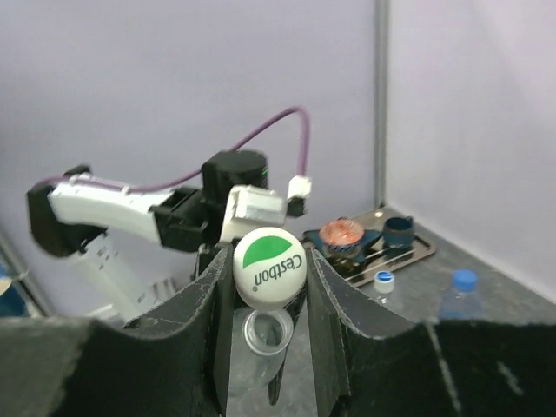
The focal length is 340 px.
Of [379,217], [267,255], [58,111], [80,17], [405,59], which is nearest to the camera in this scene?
[267,255]

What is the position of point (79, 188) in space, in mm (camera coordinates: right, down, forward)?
(-271, -28, 464)

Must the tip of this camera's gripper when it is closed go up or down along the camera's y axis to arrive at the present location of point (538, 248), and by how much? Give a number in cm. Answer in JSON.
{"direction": "down", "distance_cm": 6.5}

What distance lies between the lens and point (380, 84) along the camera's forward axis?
966 millimetres

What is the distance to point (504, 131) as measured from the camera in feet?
2.35

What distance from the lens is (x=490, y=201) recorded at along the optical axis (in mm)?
796

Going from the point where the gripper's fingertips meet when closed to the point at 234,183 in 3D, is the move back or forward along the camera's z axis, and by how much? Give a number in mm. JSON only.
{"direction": "forward", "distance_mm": 192}

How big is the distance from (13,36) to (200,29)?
1.118ft

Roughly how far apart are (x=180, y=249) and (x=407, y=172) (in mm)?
813

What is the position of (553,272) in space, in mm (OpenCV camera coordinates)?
(588, 134, 713)

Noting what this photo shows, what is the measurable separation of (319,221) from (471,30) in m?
0.63

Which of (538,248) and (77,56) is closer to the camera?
(77,56)

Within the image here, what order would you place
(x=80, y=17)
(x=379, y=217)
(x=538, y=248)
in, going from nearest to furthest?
1. (x=80, y=17)
2. (x=538, y=248)
3. (x=379, y=217)

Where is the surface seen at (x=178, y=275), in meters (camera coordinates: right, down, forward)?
(-0.274, 0.187, 0.952)

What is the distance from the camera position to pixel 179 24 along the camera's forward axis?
70.9cm

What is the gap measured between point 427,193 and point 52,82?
94.9cm

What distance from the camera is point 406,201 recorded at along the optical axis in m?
1.07

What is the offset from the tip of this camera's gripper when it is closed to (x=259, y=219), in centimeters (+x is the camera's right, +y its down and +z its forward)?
(-1.1, -1.3, 11.8)

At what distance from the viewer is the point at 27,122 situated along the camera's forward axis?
0.66 m

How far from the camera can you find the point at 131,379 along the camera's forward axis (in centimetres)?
3.0

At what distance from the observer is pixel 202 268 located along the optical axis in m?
0.28

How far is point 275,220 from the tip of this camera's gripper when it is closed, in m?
0.12

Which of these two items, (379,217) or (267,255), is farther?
(379,217)

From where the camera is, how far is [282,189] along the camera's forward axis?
39.06 inches

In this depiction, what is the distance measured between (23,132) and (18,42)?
16.5 cm

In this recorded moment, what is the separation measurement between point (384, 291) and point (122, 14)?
0.71 metres
